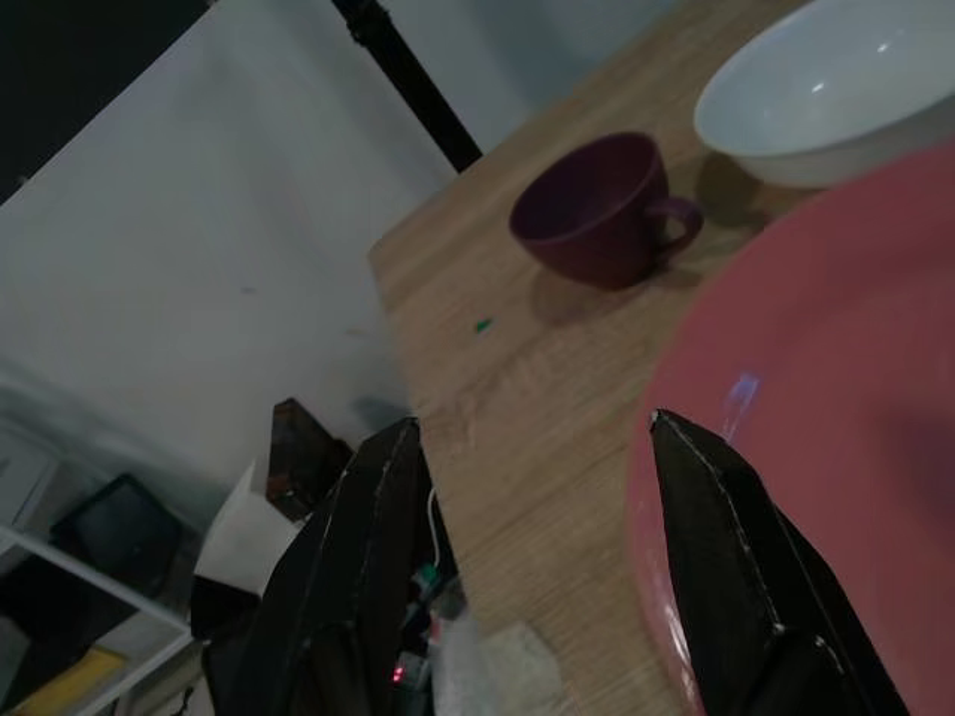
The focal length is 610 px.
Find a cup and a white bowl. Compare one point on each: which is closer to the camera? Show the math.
Cup: pixel (578, 200), depth ≈ 39.1 cm
White bowl: pixel (843, 88), depth ≈ 35.4 cm
Depths: 35.4 < 39.1
Closer to the camera: white bowl
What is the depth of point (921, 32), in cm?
32.7
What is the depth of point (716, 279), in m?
0.249
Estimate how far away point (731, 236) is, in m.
0.345
